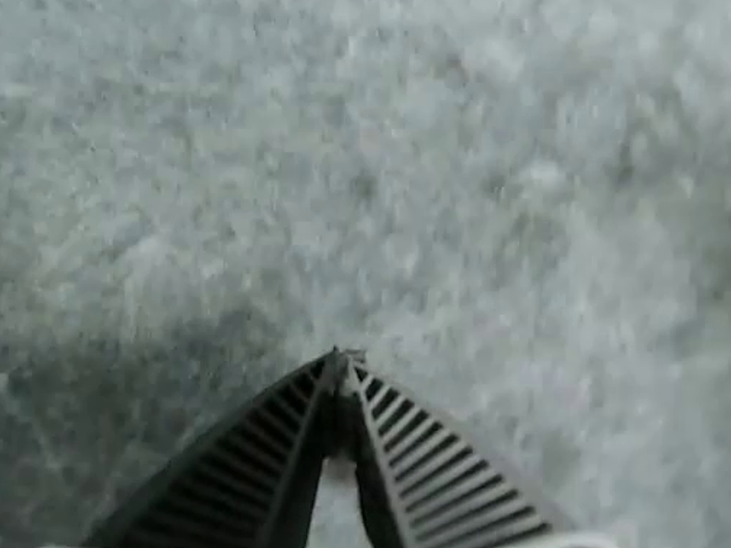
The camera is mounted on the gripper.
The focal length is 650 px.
farther from camera (the spot at 76,318 vs the spot at 302,84)	the spot at 302,84
range to the spot at 247,142	18 cm
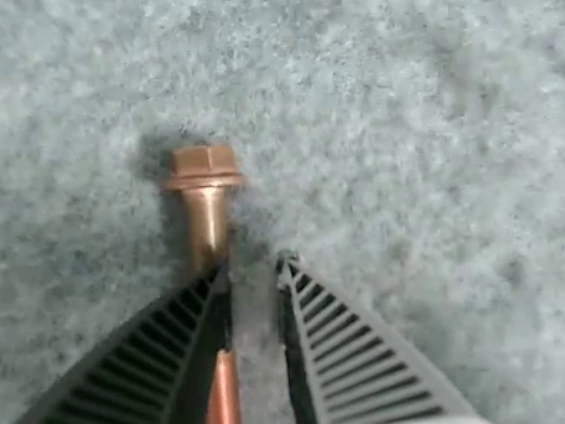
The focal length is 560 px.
farther from camera (the spot at 150,348 vs the spot at 532,206)	the spot at 532,206
range to the spot at 196,229	12 cm
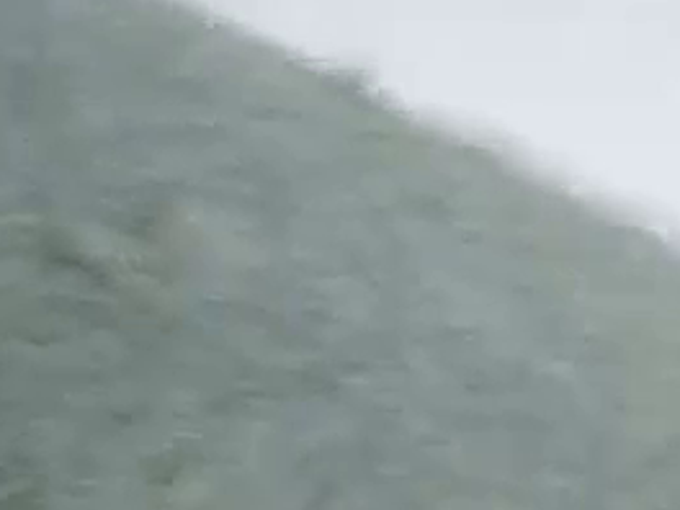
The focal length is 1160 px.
farther from camera (the spot at 413,209 vs the spot at 336,493)	the spot at 413,209
range to the spot at 75,16	41 cm
